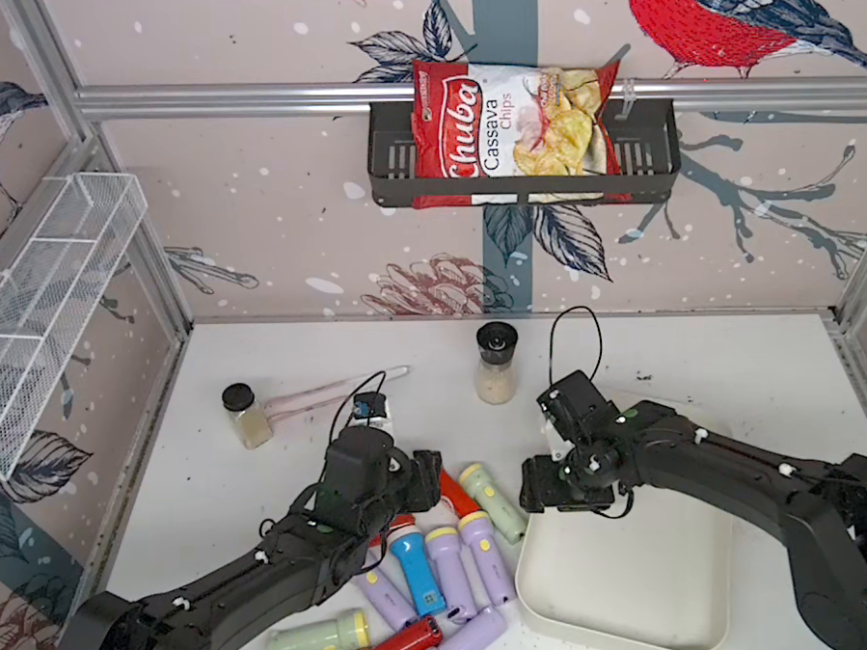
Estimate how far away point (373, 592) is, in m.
0.89
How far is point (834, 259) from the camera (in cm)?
119.6
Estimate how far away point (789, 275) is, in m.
1.22
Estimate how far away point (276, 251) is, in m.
1.17
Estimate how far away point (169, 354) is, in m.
1.26
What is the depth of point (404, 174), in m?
0.95
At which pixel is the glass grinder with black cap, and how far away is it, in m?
(495, 340), 1.049 m
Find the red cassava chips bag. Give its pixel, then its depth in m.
(470, 118), 0.886 m
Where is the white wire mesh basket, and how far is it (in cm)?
(37, 292), 83.6 cm
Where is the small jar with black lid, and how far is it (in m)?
(253, 422), 1.019 m
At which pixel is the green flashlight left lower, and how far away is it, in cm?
(350, 629), 84.7 cm
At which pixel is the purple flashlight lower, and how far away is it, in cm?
(461, 644), 83.9 cm
